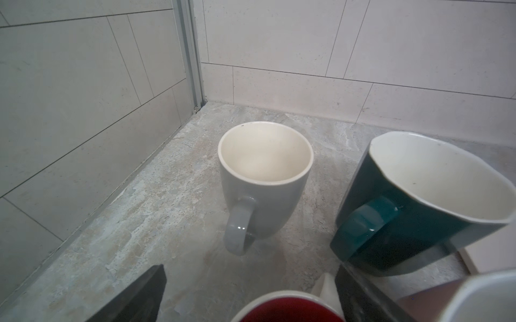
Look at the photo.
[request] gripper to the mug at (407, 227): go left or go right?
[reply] Right.
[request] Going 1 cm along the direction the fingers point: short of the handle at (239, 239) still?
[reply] Yes.
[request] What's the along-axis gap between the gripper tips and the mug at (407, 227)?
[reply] 0.026 m.
